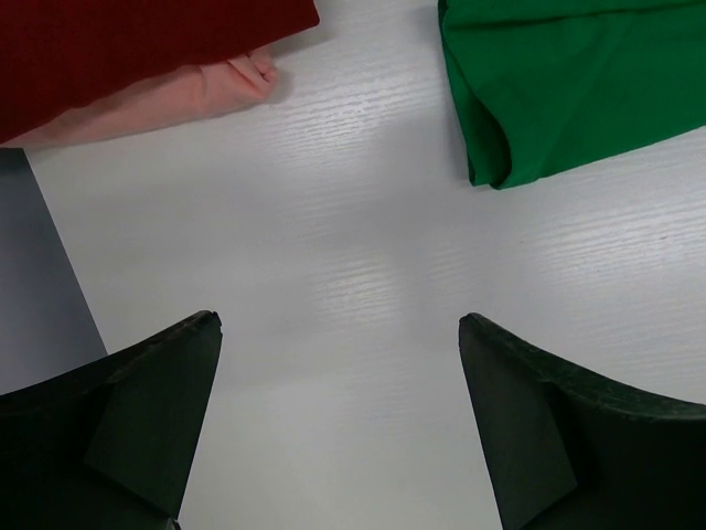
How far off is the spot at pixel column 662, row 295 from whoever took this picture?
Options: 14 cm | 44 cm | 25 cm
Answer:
25 cm
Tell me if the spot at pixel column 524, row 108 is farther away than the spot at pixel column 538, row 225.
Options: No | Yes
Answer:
No
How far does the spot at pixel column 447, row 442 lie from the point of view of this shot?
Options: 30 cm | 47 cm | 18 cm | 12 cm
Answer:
30 cm
